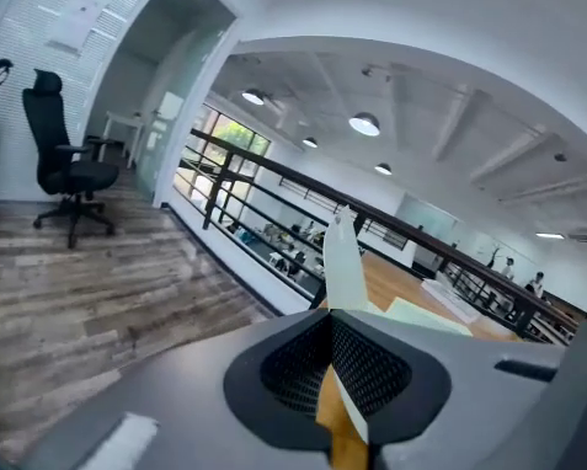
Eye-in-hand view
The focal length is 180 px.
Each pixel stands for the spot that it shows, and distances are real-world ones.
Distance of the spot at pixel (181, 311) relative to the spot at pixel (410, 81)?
Close to 4.766 m.
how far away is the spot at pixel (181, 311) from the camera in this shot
Depth: 1.038 m.
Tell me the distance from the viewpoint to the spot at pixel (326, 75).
It's 3.557 m away.
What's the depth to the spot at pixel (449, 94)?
Around 2.160 m.
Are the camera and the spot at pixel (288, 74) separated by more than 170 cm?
Yes
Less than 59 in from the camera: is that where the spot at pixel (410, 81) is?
No
